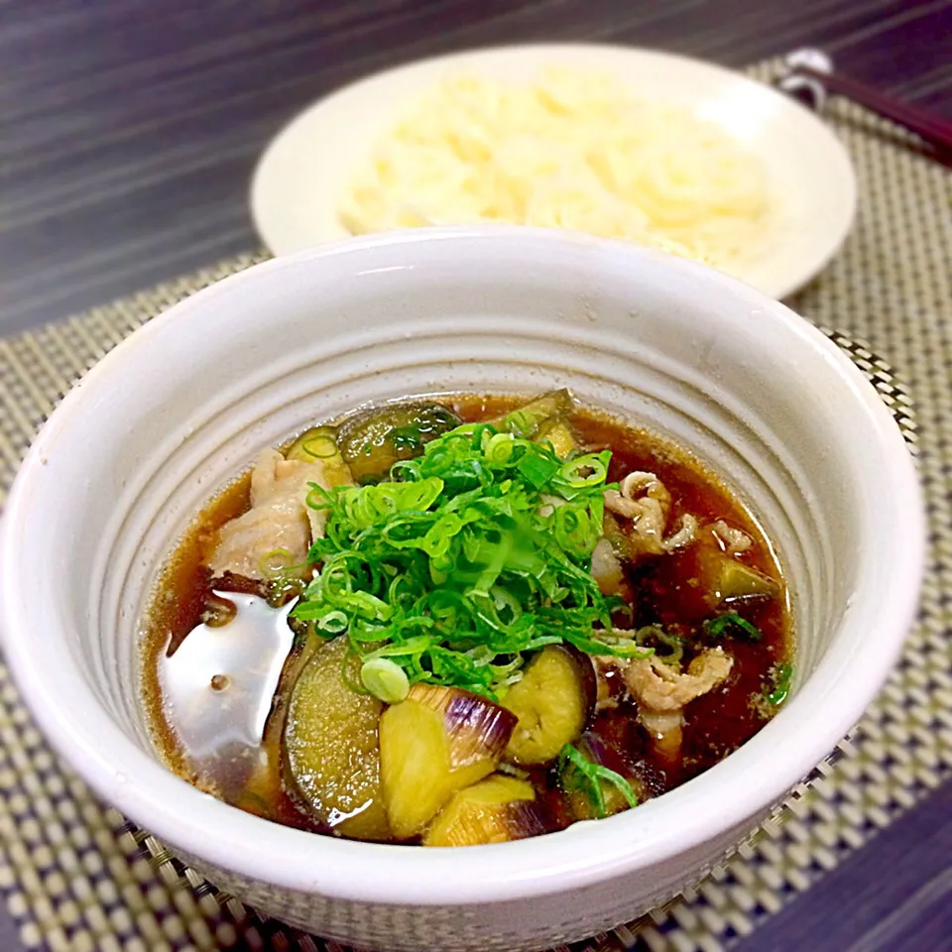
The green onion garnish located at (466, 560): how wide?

It measures about 54 millimetres.

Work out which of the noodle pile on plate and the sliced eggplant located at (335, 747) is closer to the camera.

The sliced eggplant is closest.

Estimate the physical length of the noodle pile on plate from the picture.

Roughly 134 millimetres.

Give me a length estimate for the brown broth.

About 127 millimetres, I think.

